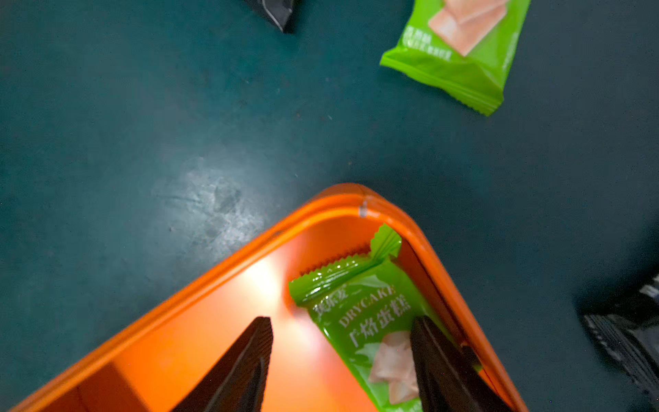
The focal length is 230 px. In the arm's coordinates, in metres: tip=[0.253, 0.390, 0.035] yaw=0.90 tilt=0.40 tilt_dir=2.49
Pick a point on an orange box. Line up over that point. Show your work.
Orange box: pixel (171, 332)
Going straight down, the gripper lands at: (332, 335)
Gap right in the picture ≈ -0.083 m
Gap up in the picture ≈ -0.012 m
Picture right, in the arm's axes = (cos(yaw), sin(yaw)) = (cos(0.90), sin(0.90)) = (0.622, 0.783)
Picture up, in the arm's axes = (-sin(yaw), cos(yaw)) = (-0.783, 0.622)
Move = gap right × picture right + gap up × picture up = -0.083 × (0.622, 0.783) + (-0.012) × (-0.783, 0.622) = (-0.042, -0.072) m
Goal = tip + move = (0.253, 0.390) + (-0.042, -0.072) = (0.211, 0.318) m
Distance to move = √((-0.042)² + (-0.072)²) = 0.083 m
Lined up already (within 0.02 m)? 0.083 ≥ 0.02, so no
